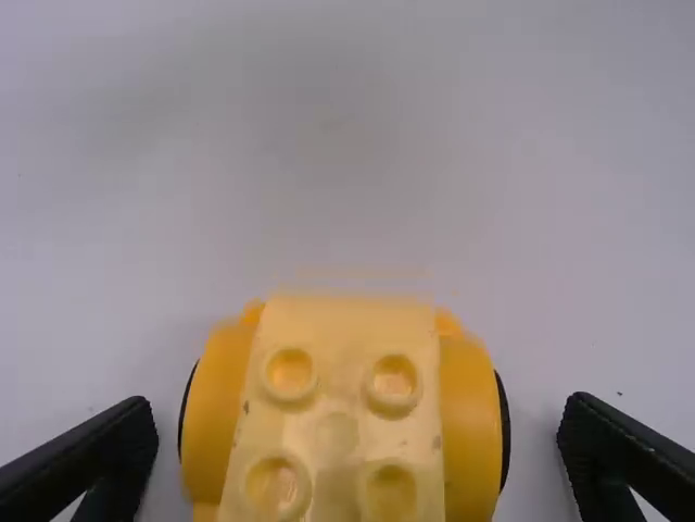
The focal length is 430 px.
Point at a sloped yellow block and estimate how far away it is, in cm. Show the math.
Pixel: (337, 443)
Endpoints: (241, 408), (439, 408)
Span in pixels = 439 - 241 = 198 px
Real span ~ 3.1 cm
Depth = focal length * real span / span in pixels = 430 * 3.1 / 198 = 6.7 cm
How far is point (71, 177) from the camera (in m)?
0.14
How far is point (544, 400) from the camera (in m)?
0.11
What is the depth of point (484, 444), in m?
0.07
